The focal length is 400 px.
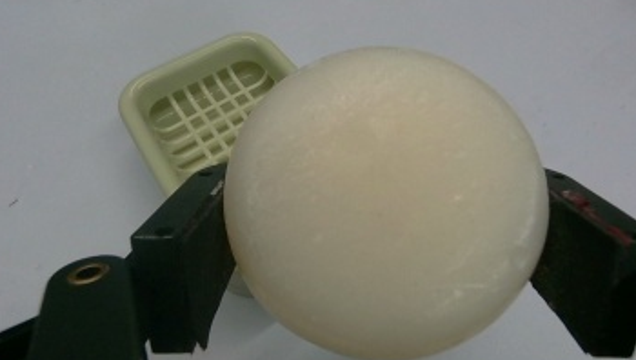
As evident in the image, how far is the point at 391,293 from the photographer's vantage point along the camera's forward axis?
6.6 cm

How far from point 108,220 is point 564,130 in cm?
25.0

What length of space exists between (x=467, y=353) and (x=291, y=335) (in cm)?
7.5

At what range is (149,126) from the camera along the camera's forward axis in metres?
0.193

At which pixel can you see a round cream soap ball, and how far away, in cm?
(386,202), 7.0 cm

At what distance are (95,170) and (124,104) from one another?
0.144 feet

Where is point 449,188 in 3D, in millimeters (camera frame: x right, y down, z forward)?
(24, 1, 70)

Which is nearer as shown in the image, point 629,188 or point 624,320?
point 624,320

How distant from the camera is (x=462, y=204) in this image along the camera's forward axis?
0.069 metres

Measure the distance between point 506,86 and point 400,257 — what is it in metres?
0.208

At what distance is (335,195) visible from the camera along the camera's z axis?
0.071 metres

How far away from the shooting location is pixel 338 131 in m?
0.074

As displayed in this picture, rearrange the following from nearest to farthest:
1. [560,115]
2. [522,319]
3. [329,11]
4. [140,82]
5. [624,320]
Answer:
[624,320], [522,319], [140,82], [560,115], [329,11]

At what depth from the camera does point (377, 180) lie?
0.071m

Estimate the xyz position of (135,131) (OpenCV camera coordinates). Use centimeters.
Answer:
(-8.4, -2.2, 18.4)

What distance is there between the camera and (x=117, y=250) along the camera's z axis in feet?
0.624

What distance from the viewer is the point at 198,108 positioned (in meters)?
0.210

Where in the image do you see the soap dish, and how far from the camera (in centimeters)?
(191, 102), 21.1 centimeters

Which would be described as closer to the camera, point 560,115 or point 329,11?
point 560,115
